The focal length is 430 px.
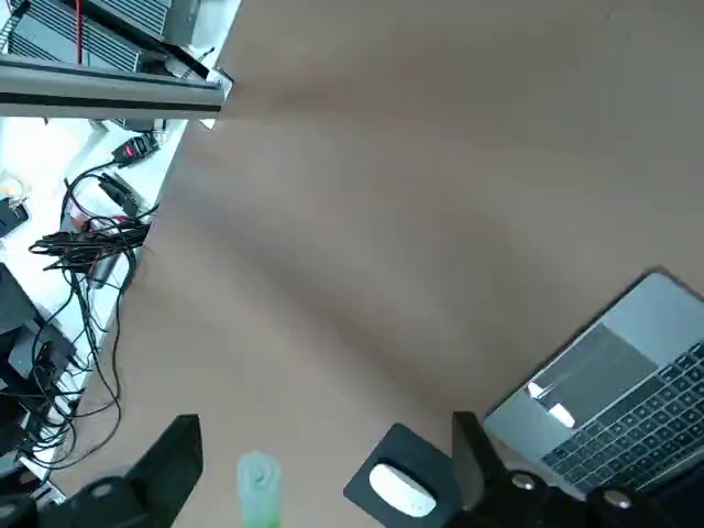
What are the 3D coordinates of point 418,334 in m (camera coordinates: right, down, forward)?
(0.094, 0.100, 0.619)

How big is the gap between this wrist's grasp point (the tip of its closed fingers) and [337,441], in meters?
0.634

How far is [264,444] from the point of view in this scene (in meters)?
0.806

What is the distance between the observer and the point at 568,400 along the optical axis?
0.563 metres

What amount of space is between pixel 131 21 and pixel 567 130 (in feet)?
1.879

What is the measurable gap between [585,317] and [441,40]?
0.378 metres

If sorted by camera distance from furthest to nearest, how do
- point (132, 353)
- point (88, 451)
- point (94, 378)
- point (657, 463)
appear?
point (88, 451) > point (94, 378) > point (132, 353) > point (657, 463)

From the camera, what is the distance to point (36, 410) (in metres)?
1.025

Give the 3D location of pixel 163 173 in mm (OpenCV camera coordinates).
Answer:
(-314, -153, 700)

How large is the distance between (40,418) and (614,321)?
4.081ft

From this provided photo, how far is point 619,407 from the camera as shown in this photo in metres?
0.540

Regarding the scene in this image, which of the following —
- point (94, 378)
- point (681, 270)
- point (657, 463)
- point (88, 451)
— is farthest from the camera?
point (88, 451)

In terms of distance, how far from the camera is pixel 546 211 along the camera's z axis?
0.507 metres

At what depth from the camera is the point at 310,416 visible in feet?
2.433

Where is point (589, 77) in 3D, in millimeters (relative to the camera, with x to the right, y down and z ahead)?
(252, -202, 452)

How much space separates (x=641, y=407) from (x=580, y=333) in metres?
0.119

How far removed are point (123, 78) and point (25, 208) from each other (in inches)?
22.61

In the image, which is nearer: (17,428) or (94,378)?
(94,378)

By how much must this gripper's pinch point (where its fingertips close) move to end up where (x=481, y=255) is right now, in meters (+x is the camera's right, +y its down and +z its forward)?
(0.174, -0.068, 0.395)

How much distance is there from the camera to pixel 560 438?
58.2cm

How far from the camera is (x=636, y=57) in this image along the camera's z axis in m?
0.433

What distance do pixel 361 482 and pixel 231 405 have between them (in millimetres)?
278

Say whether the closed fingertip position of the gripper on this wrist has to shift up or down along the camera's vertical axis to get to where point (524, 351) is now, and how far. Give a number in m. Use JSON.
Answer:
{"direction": "down", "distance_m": 0.060}

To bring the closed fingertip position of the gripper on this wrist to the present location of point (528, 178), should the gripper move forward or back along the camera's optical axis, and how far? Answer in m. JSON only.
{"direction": "forward", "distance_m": 0.348}

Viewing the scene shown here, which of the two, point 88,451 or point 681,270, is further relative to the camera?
point 88,451

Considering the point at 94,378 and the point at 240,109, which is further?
the point at 94,378

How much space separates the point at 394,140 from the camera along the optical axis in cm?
54.5
